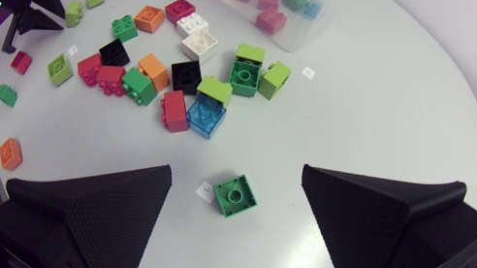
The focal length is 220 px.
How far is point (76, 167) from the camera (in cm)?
19.3
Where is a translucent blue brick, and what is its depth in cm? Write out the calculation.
Location: (206, 114)
Endpoints: (191, 106), (218, 124)
Apparent size = √((218 − 191)² + (124 − 106)²) = 32 px
Real size ≈ 3.5 cm
Depth = focal length × real size / apparent size = 220 × 3.5 / 32 = 24.1 cm
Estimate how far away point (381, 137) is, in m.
0.256
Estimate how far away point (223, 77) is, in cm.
26.1
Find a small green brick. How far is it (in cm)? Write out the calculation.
Location: (274, 77)
Endpoints: (262, 94), (283, 65)
Apparent size = √((283 − 262)² + (94 − 65)²) = 36 px
Real size ≈ 4.1 cm
Depth = focal length × real size / apparent size = 220 × 4.1 / 36 = 25.1 cm
